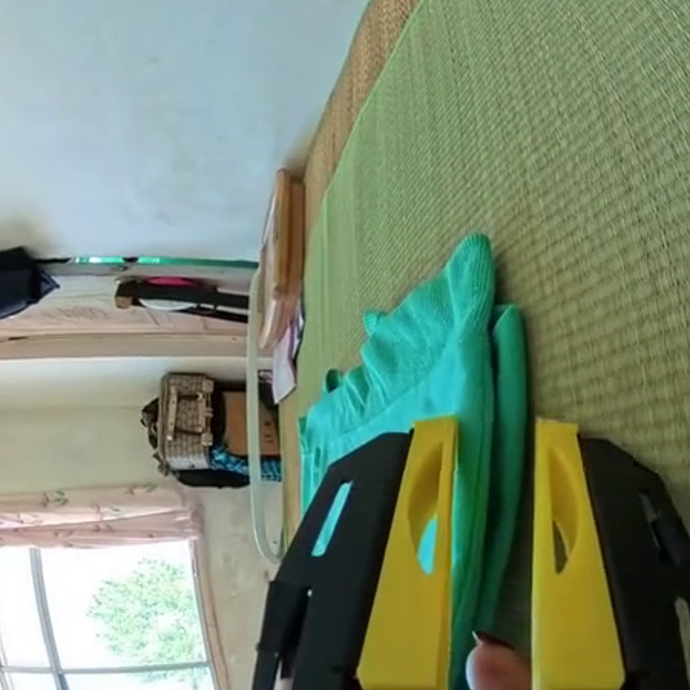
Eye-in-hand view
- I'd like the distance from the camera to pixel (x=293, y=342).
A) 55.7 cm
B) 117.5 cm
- B
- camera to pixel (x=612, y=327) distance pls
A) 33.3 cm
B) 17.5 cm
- B
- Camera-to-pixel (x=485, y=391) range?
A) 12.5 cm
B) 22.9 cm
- B
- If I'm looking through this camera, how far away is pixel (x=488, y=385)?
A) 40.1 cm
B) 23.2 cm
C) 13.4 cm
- B
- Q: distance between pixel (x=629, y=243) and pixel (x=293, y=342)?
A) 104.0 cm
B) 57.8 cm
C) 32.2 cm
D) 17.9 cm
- A
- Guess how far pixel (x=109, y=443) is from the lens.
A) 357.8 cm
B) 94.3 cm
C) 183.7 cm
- A
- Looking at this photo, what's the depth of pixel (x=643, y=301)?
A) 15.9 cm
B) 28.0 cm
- A
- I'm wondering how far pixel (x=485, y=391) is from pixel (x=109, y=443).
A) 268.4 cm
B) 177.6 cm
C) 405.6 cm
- C
